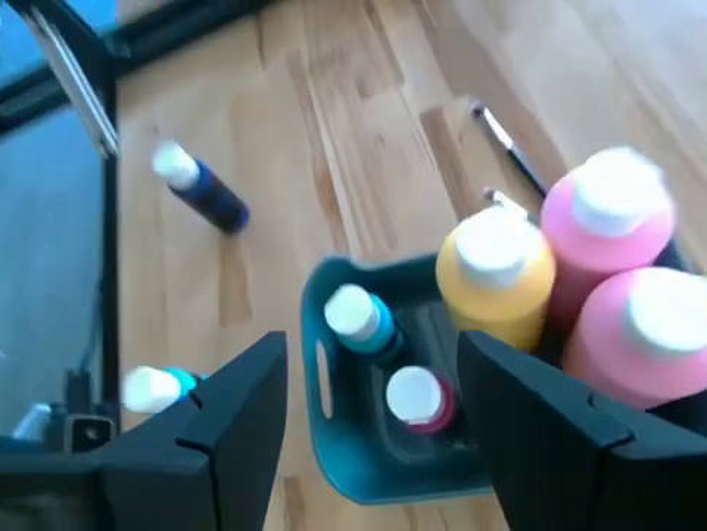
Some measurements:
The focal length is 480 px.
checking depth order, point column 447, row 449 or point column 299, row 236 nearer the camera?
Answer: Point column 447, row 449.
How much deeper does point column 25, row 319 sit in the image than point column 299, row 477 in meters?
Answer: ~1.280 m.
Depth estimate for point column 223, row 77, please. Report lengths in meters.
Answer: ~0.511 m.
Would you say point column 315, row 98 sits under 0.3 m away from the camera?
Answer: No.
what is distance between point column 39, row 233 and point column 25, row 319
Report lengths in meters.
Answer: ~0.342 m.
